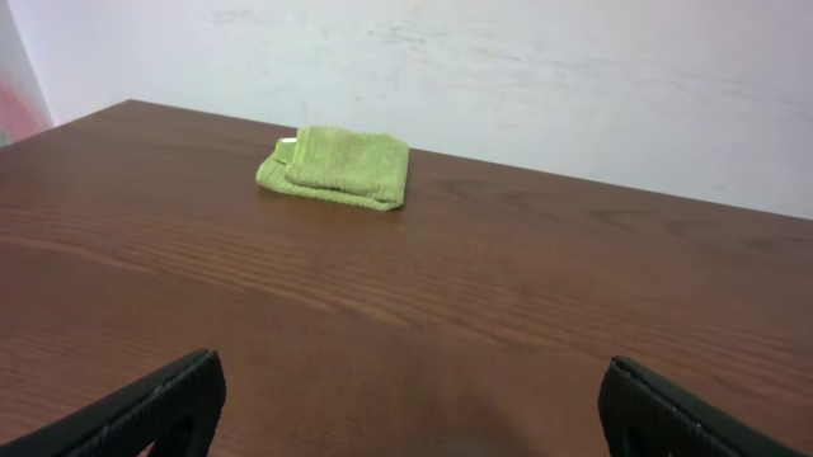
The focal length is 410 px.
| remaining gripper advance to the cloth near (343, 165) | 39.4 cm. |
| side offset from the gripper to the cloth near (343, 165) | Left: 7.8 cm. |
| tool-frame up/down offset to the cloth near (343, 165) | Down: 7.4 cm. |
